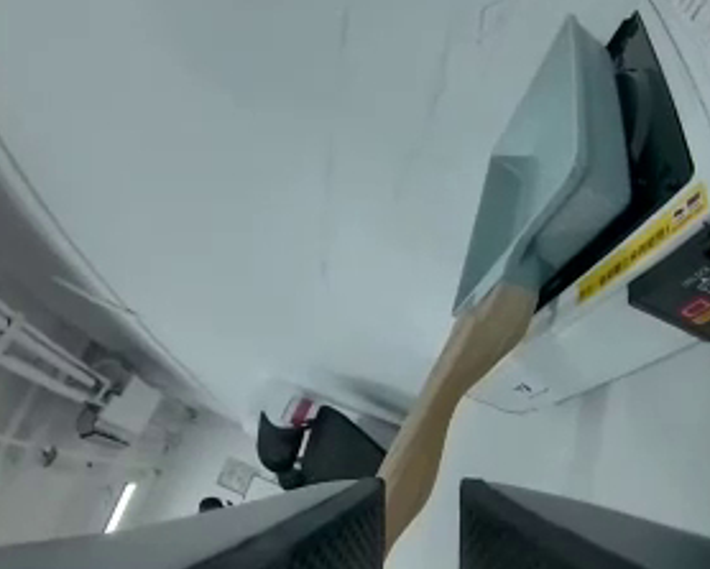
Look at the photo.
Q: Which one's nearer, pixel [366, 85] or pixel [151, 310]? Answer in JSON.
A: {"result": "pixel [366, 85]"}
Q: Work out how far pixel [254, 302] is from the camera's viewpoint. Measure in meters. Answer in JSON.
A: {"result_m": 1.13}
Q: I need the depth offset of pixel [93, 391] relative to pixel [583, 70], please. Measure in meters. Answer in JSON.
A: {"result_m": 2.89}
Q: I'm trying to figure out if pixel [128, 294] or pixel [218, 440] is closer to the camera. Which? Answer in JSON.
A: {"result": "pixel [128, 294]"}
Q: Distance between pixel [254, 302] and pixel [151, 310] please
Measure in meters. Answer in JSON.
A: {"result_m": 0.97}
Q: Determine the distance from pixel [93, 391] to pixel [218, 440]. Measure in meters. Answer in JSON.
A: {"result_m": 2.71}
